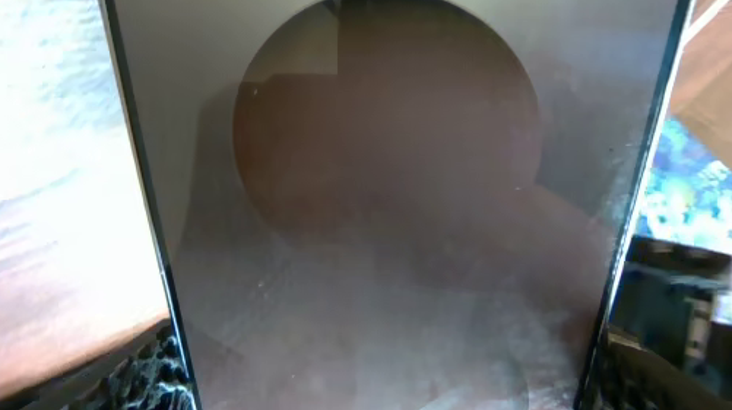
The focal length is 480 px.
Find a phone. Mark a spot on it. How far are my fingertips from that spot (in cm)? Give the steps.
Where the fingertips would meet: pixel (386, 342), depth ~ 9.5 cm
Phone: pixel (395, 69), depth ~ 6.4 cm
Ahead = object depth - fingertip depth = 6.4 - 9.5 = -3.1 cm
Right of the fingertips ~ 0.1 cm
Down from the fingertips ~ -4.8 cm
Distance = sqrt(ahead**2 + right**2 + down**2) = sqrt((-3.1)**2 + 0.1**2 + (-4.8)**2) = 5.7 cm
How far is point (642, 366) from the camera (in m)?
0.078
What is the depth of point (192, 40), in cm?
6.2
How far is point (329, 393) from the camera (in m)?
0.089
